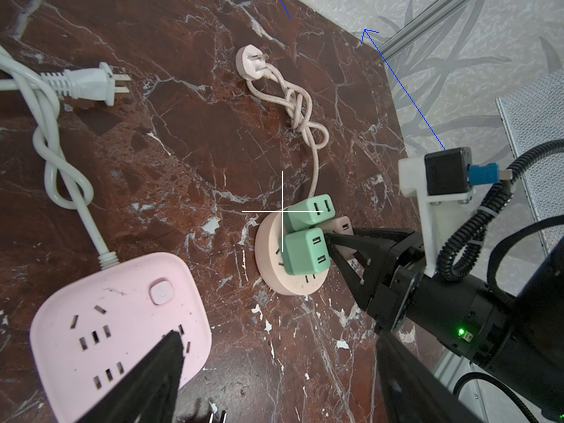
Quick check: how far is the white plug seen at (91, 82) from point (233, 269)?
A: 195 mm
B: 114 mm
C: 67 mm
A
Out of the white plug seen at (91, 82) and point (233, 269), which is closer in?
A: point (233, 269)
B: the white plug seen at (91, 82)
B
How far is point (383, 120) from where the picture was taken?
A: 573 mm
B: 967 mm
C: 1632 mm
A
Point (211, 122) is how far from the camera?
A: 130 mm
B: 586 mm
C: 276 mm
C
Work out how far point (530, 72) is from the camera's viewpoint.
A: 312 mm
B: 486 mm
B
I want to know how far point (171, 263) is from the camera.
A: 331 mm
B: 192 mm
B
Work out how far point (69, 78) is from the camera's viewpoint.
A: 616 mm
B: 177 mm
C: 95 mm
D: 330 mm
B
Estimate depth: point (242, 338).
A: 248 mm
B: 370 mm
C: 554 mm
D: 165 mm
A
